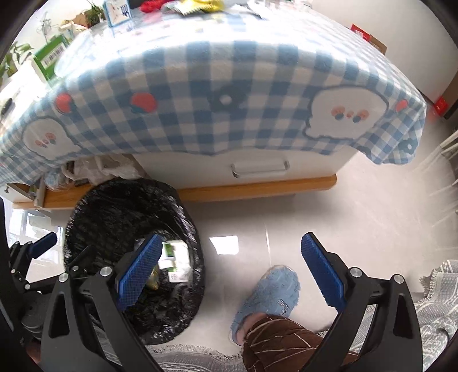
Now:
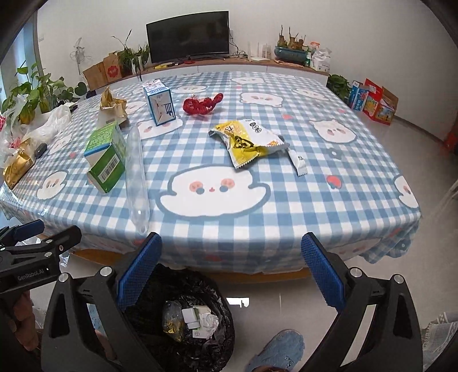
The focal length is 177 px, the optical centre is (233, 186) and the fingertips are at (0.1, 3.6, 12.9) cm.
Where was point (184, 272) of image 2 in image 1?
[140, 183]
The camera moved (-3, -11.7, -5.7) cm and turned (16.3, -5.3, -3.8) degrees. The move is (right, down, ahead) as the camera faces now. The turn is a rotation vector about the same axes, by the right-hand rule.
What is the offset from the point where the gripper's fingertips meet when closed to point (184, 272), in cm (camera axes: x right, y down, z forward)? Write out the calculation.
Match in image 1: (140, 183)
Lens distortion: too large to triangulate
Depth by eye ≈ 32.6 cm
Right of the camera ≈ -10.2 cm
Down from the camera ≈ 18.0 cm
From the fingertips = (right, down, depth) - fingertips = (-10.2, 18.0, 32.6) - (0.1, 3.6, 12.9) = (-10.3, 14.4, 19.7) cm
Is that point where the fingertips would close? no
